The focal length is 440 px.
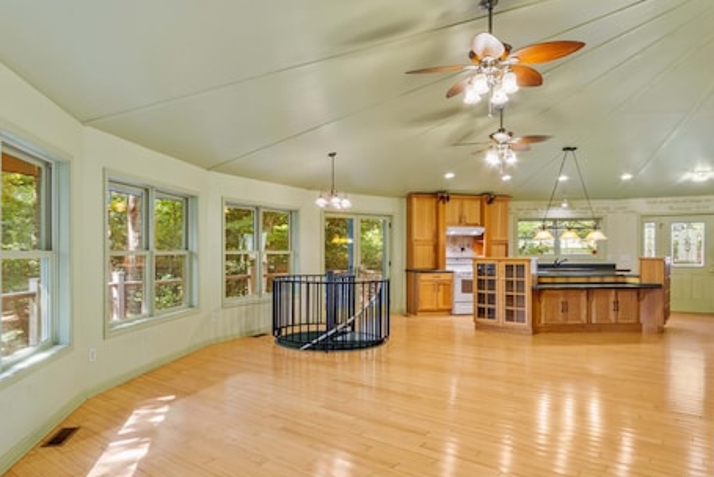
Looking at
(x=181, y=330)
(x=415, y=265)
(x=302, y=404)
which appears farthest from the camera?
(x=415, y=265)

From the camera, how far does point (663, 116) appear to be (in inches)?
269

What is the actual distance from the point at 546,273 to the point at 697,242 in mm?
4259

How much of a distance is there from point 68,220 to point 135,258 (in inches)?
55.8

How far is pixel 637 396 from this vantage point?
413 centimetres

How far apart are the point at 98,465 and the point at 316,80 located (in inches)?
136

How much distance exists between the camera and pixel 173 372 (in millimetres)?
4692

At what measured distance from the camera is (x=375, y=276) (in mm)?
9387

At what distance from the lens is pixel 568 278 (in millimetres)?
7606

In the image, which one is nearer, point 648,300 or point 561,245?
point 648,300

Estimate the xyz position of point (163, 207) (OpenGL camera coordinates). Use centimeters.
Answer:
(-243, 38, -542)

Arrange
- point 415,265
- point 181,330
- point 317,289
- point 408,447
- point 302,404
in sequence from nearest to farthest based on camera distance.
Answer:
point 408,447 < point 302,404 < point 181,330 < point 317,289 < point 415,265

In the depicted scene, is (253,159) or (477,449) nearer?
(477,449)

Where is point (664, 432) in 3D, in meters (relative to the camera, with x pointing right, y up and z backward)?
(2.18, -1.39, -3.29)

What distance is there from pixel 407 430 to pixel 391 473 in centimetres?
66

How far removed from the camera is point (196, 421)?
3.31 meters

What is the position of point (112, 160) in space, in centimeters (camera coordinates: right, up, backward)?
(-242, 76, -423)

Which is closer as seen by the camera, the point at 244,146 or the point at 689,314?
the point at 244,146

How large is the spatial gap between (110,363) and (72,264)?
115cm

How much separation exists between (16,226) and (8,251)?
0.32 metres

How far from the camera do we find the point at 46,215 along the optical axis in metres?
3.46

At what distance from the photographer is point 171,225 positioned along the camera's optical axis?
18.2 ft

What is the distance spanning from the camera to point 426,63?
13.9 ft
